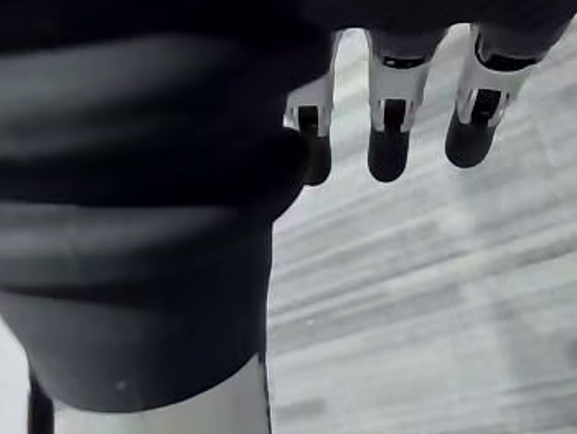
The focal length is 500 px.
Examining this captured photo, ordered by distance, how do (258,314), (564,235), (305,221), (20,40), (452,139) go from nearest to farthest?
1. (20,40)
2. (258,314)
3. (452,139)
4. (564,235)
5. (305,221)

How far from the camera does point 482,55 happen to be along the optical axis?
0.115 metres

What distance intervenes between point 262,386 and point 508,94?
107mm

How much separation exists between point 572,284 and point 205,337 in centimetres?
62.7

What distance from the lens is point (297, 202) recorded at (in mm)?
861

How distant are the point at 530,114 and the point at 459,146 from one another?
57.5cm

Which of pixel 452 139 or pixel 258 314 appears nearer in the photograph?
pixel 258 314

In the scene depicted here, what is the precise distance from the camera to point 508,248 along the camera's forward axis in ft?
2.064

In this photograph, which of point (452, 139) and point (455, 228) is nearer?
point (452, 139)

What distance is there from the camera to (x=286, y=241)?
2.797ft

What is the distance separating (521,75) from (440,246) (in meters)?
0.585

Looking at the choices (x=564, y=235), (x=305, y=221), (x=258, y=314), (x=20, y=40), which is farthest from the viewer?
(x=305, y=221)

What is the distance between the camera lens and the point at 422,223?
709 mm

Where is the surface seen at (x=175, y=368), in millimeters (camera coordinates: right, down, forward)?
(-14, 19, 63)

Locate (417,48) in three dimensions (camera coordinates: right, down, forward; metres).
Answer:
(0.030, -0.039, 0.117)

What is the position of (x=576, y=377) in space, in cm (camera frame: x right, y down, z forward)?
(33.9, 18.8, 54.6)

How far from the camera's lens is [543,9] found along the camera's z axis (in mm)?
71

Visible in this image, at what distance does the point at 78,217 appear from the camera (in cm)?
5.4

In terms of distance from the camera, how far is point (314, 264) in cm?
80.5

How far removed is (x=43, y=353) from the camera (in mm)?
64

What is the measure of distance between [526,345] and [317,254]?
346 mm

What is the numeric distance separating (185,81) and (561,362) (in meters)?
0.639

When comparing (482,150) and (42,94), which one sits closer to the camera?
(42,94)
